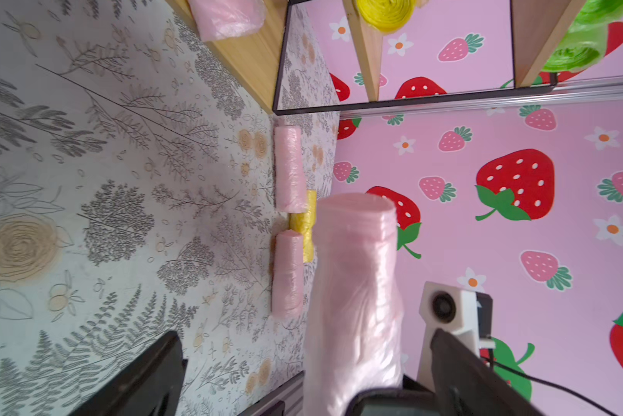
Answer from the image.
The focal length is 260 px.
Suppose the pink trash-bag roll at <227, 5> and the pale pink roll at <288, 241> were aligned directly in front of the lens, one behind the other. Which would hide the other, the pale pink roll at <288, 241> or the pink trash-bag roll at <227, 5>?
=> the pink trash-bag roll
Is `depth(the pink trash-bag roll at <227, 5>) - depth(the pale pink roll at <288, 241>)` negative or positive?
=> negative
